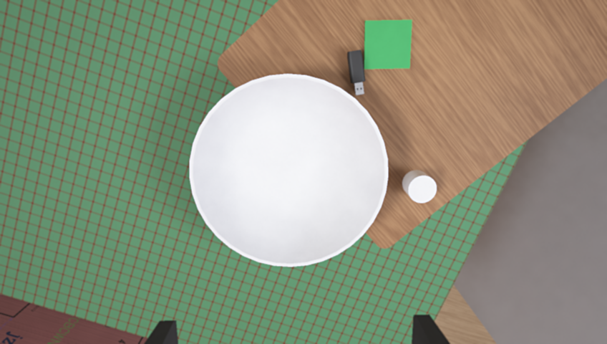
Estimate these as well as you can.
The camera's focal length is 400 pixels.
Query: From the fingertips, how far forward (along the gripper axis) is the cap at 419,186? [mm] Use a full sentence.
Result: The cap at 419,186 lies ahead of the gripper tips, along the gripper axis, by 271 mm.
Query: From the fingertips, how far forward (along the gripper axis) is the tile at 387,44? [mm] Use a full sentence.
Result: The tile at 387,44 lies ahead of the gripper tips, along the gripper axis, by 290 mm.
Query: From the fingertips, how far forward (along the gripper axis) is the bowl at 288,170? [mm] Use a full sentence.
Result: The bowl at 288,170 lies ahead of the gripper tips, along the gripper axis, by 293 mm.
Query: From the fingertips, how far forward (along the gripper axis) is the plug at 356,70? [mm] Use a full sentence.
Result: The plug at 356,70 lies ahead of the gripper tips, along the gripper axis, by 282 mm.
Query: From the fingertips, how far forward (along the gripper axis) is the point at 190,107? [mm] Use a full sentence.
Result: The point at 190,107 lies ahead of the gripper tips, along the gripper axis, by 297 mm.
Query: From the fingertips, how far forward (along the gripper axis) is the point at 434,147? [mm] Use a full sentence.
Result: The point at 434,147 lies ahead of the gripper tips, along the gripper axis, by 295 mm.
